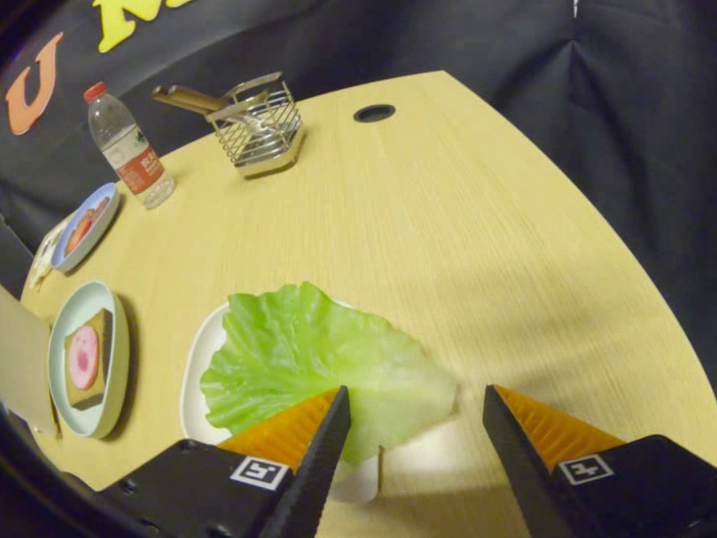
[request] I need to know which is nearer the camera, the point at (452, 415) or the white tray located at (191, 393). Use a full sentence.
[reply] The nearer to the camera, of the point at (452, 415) and the white tray located at (191, 393), is the point at (452, 415).
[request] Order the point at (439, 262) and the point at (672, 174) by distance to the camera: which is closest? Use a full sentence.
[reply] Of the point at (439, 262) and the point at (672, 174), the shallower in depth is the point at (439, 262).
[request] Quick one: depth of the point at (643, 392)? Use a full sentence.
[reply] The camera sees the point at (643, 392) at a depth of 0.100 metres.
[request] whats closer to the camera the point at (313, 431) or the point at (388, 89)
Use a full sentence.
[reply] Depth-wise, of the point at (313, 431) and the point at (388, 89), the nearer is the point at (313, 431).
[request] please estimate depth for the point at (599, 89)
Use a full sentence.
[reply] The camera is separated from the point at (599, 89) by 0.388 metres.
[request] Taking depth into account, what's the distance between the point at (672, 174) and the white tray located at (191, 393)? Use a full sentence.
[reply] The point at (672, 174) and the white tray located at (191, 393) sit about 0.717 metres from each other.
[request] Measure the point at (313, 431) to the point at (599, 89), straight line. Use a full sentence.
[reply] A straight line from the point at (313, 431) to the point at (599, 89) would be 0.747 metres long.
